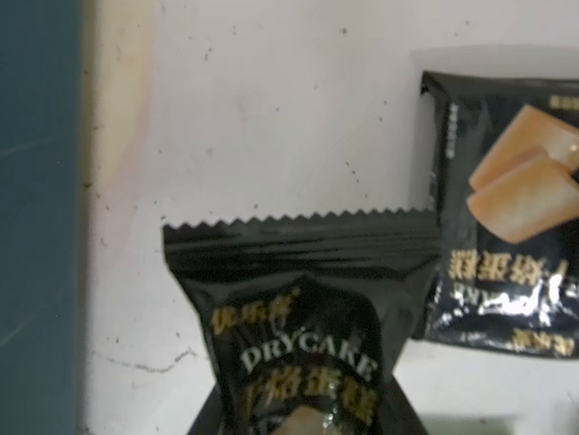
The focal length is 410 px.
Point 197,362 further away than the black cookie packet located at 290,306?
Yep.
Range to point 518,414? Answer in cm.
13.6 cm.
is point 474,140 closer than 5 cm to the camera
Nope.
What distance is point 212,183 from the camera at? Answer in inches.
5.0 in.
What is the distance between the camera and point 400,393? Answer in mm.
91 mm.
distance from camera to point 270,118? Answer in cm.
11.7 cm.
